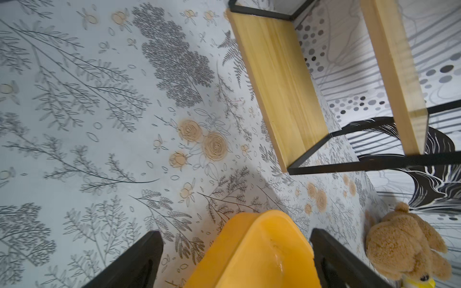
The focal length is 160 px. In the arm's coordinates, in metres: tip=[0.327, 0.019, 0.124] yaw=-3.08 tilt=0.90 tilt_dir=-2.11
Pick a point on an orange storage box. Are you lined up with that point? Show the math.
Orange storage box: at (260, 253)
Spot straight below the gripper: (175, 211)
Error right in the picture: about 0.126 m
Error up in the picture: about -0.064 m
Picture right, in the arm's axes = (cos(yaw), sin(yaw)) = (cos(-3.08), sin(-3.08)) = (-0.998, -0.062)
Picture up, in the arm's axes = (-sin(yaw), cos(yaw)) = (0.062, -0.998)
Move = error right * picture right + error up * picture up = 0.126 * (-0.998, -0.062) + (-0.064) * (0.062, -0.998) = (-0.130, 0.056) m
Goal = tip + move = (0.327, 0.019) + (-0.130, 0.056) = (0.197, 0.075) m
Length of the move = sqrt((-0.130)^2 + 0.056^2) = 0.142 m
Lined up (within 0.02 m)? 0.142 >= 0.02, so no
